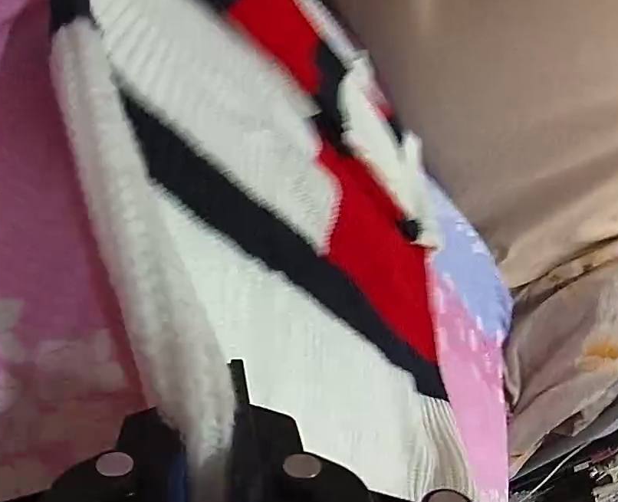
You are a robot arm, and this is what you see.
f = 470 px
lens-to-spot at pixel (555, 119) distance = 0.698 m
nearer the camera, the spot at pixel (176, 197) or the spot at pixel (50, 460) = the spot at pixel (50, 460)
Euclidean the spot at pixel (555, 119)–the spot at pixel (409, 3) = 0.332 m
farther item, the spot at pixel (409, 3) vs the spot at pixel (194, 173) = the spot at pixel (409, 3)
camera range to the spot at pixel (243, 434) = 0.093 m
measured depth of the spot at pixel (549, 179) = 0.812 m
